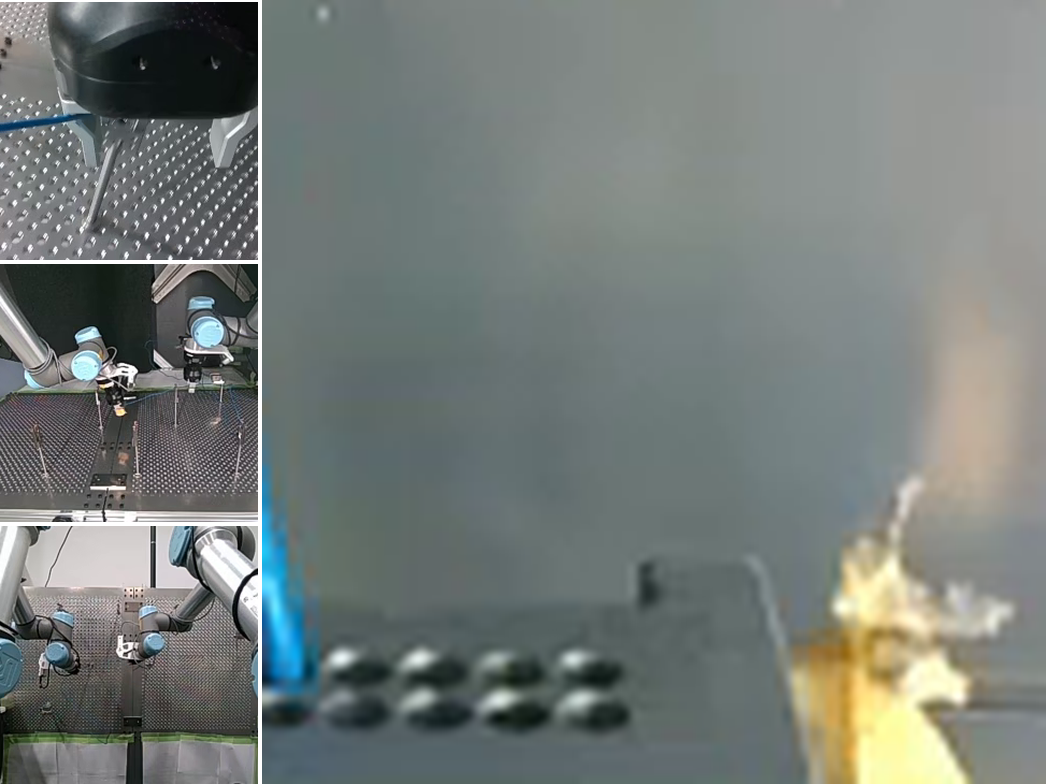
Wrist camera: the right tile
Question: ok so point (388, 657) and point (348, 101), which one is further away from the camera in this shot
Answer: Point (348, 101) is further away.

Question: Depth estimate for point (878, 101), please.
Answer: Depth: 226 millimeters.

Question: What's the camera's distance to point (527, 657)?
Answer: It's roughly 119 millimeters from the lens.

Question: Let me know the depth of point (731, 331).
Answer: It's 230 millimeters away.

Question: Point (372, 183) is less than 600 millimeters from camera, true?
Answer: Yes

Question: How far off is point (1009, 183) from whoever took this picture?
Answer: Roughly 226 millimeters.

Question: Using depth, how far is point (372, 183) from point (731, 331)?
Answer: Looks like 37 millimeters.

